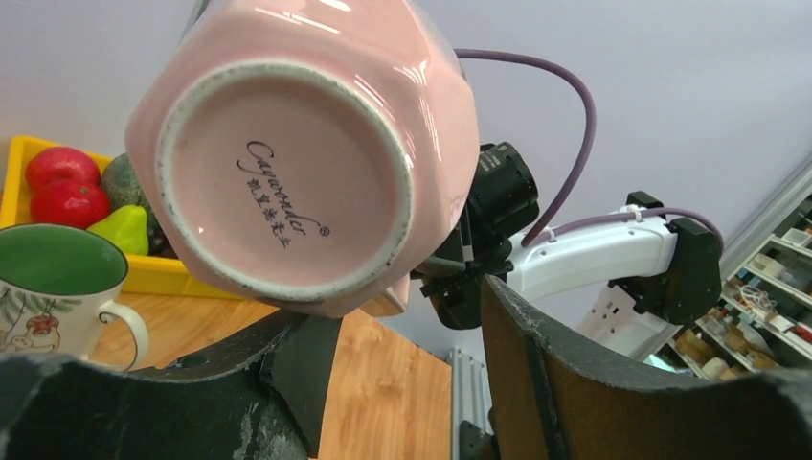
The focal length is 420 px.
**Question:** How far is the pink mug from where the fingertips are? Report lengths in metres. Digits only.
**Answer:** 0.09

